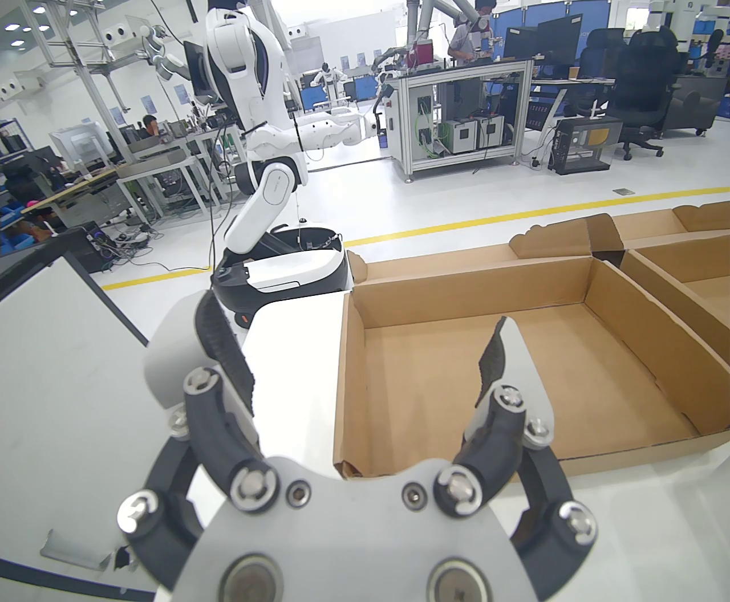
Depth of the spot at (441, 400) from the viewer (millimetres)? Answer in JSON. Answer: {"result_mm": 288}
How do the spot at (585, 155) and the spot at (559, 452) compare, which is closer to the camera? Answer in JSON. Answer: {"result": "spot at (559, 452)"}
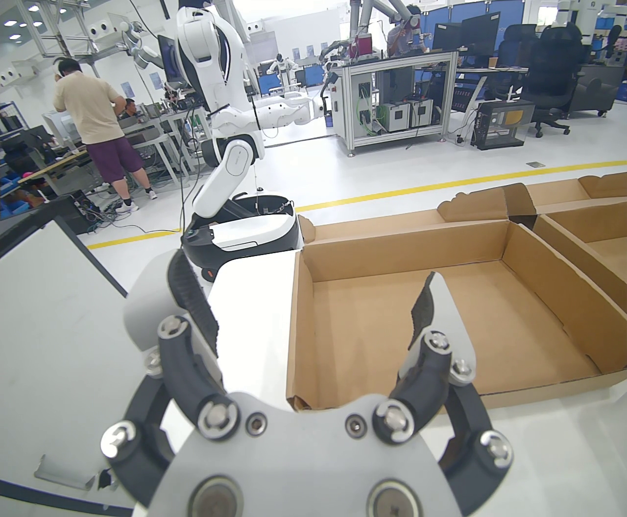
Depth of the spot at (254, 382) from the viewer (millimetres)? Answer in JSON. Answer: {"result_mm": 297}
